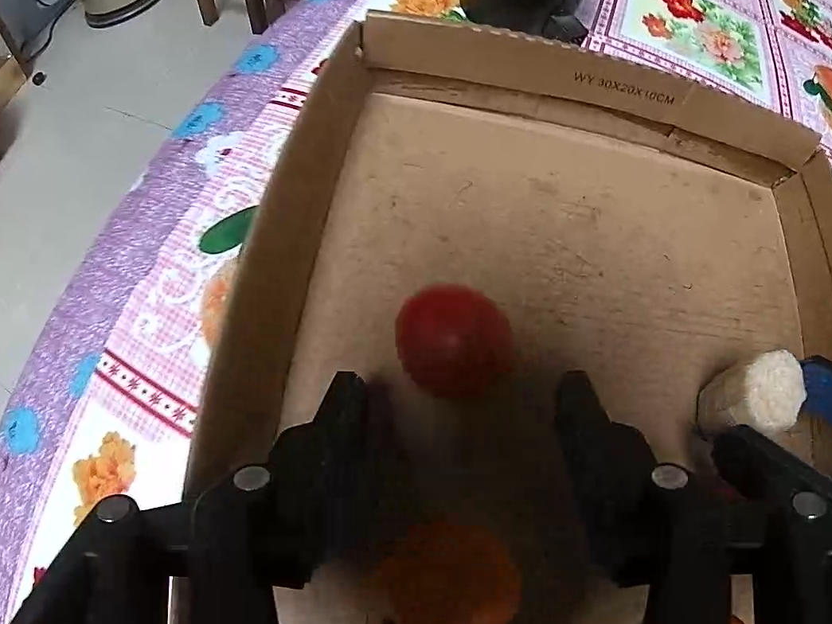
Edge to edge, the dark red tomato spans 1.2 inches.
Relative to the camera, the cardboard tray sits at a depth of 6.9 inches.
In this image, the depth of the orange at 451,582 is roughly 3.6 inches.
